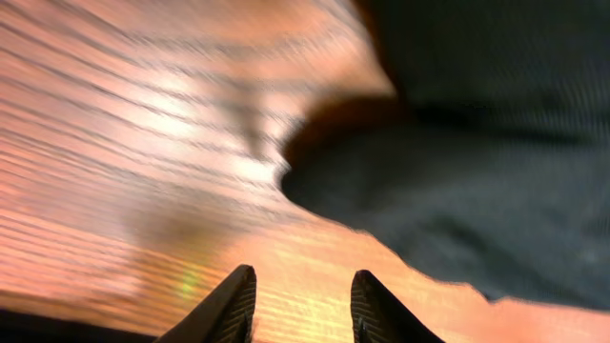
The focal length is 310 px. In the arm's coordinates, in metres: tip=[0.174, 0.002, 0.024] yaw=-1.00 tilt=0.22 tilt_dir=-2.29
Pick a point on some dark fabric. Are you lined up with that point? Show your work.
Dark fabric: pixel (473, 187)
Where the gripper would land: (298, 202)
Gap right in the image ≈ 0.059 m
Gap up in the image ≈ 0.017 m
Image right, in the arm's axes = (cos(yaw), sin(yaw)) = (cos(-1.00), sin(-1.00)) = (0.540, -0.841)
Image up, in the arm's axes = (-sin(yaw), cos(yaw)) = (0.841, 0.540)
Move = gap right × image right + gap up × image up = 0.059 × (0.540, -0.841) + 0.017 × (0.841, 0.540) = (0.046, -0.040) m
New position = tip + move = (0.174, 0.002) + (0.046, -0.040) = (0.220, -0.038) m
Distance to move = √(0.046² + (-0.040)²) = 0.061 m
Lined up (within 0.02 m)? 0.061 ≥ 0.02, so no
